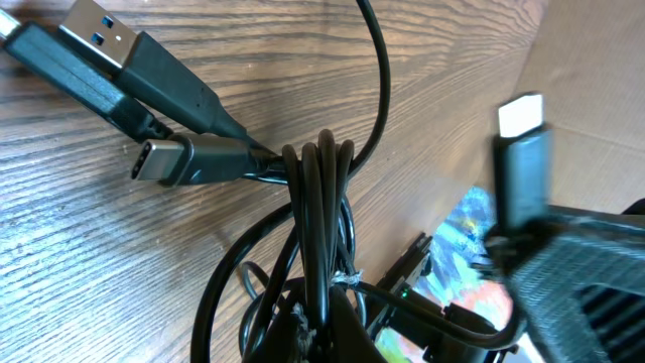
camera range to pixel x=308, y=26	16 centimeters
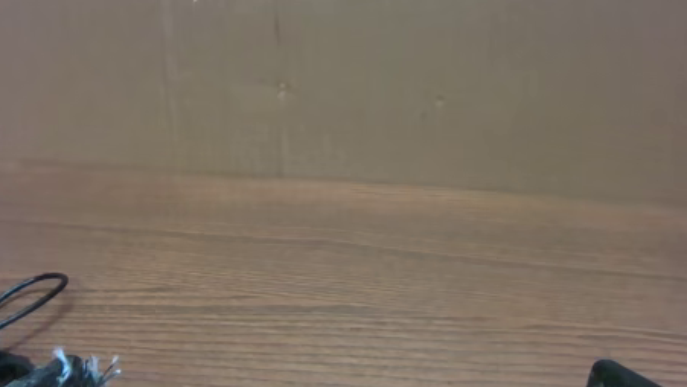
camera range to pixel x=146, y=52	61 centimeters
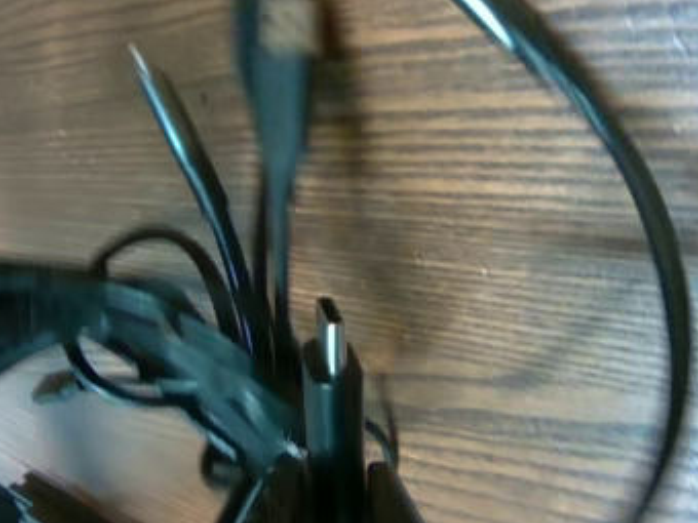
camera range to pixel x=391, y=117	17 centimeters
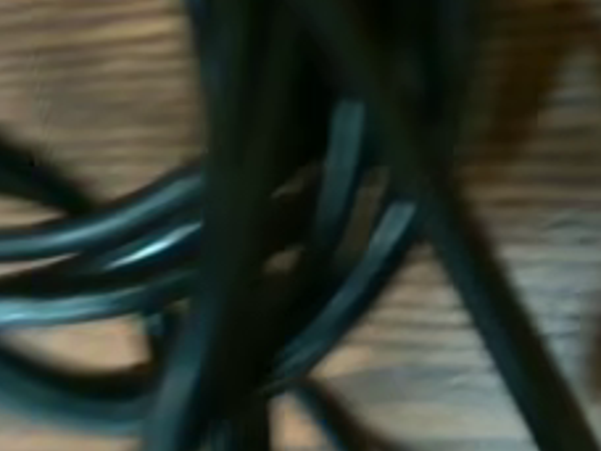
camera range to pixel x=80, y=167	13 centimeters
